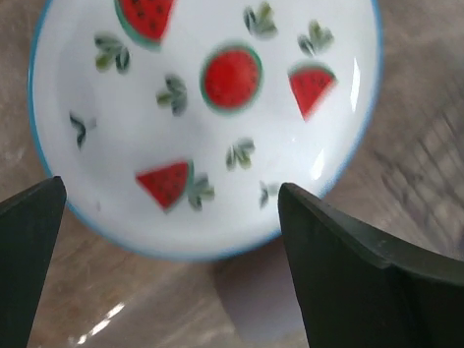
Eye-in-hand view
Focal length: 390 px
Operator: Along the approach axis only, how far from the fingertips to the white watermelon-printed plate at pixel 204,71? Reply in plain English.
Robot: Approximately 8.9 cm.
Operator: Where is the white watermelon-printed plate at pixel 204,71 left-right relative to the gripper fingers, and how far? Reply in plain English.
Robot: Close to 1.6 cm to the right.
